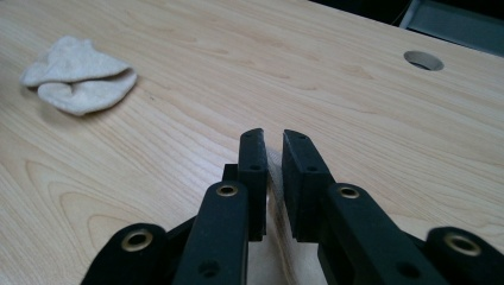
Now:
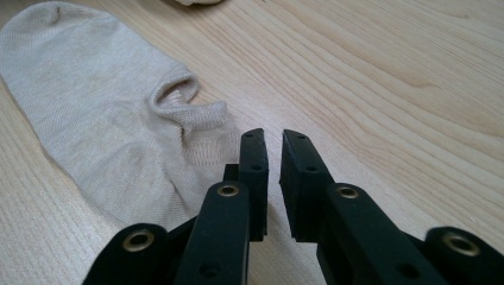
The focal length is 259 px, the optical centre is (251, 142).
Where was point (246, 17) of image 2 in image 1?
[135, 116]
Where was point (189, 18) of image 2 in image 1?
[84, 124]
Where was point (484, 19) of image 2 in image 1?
[326, 89]
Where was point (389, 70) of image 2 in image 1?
hidden
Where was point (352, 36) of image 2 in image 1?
[223, 118]
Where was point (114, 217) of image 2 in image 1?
out of view
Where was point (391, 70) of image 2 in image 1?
hidden
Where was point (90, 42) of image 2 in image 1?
out of view
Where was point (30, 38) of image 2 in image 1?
out of view
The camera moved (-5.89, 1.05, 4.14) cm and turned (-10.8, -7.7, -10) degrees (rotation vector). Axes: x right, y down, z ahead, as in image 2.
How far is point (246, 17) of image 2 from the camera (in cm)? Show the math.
Match in image 1: (135, 116)
Lens distortion: small
Without the rotation = (135, 116) rotated by (10.8, 7.7, 10) degrees = (181, 51)
Parallax in x = 181 - 246 = -65 px
Pixels from centre = 181 - 251 = -70 px
Depth = (focal length · move right - pixels from centre · move ahead) / parallax = (259 · (-5.89) - (-70) · 4.14) / (-65) = (-1525.51 - (-289.8)) / (-65) = -1235.71 / (-65) = 19.0 cm
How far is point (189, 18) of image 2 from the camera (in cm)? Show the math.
Match in image 1: (84, 124)
Lens distortion: small
Without the rotation = (84, 124) rotated by (10.8, 7.7, 10) degrees = (134, 52)
Parallax in x = 134 - 189 = -55 px
Pixels from centre = 134 - 251 = -117 px
Depth = (focal length · move right - pixels from centre · move ahead) / parallax = (259 · (-5.89) - (-117) · 4.14) / (-55) = (-1525.51 - (-484.38)) / (-55) = -1041.13 / (-55) = 18.9 cm
